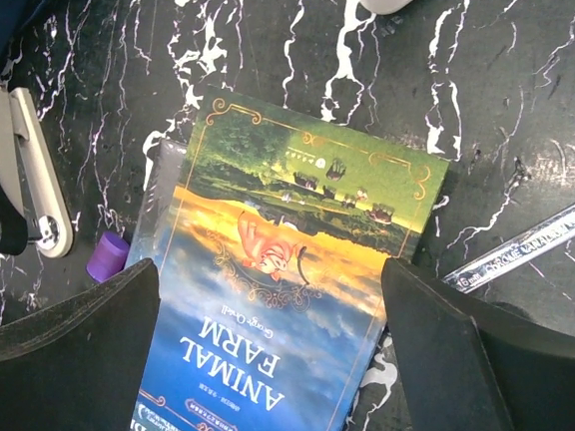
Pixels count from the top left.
the point at (421, 74) camera range (millimeters): 246
the point at (107, 262) camera range (millimeters): 317
the point at (390, 61) camera range (millimeters): 253
the point at (399, 156) camera range (millimeters): 221
